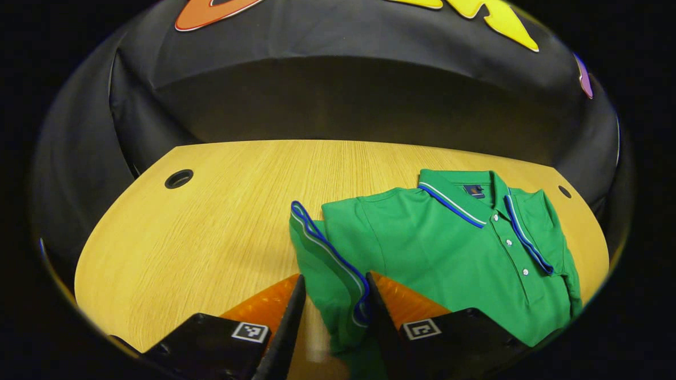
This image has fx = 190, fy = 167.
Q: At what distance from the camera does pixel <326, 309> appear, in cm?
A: About 11.0 cm
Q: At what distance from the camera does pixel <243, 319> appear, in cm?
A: About 5.9 cm
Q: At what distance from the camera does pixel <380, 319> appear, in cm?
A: About 7.4 cm
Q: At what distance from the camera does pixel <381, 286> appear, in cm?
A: About 10.3 cm
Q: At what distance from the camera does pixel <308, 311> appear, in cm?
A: About 11.3 cm
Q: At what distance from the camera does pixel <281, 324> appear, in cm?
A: About 6.1 cm
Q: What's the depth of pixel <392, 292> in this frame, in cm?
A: About 9.3 cm
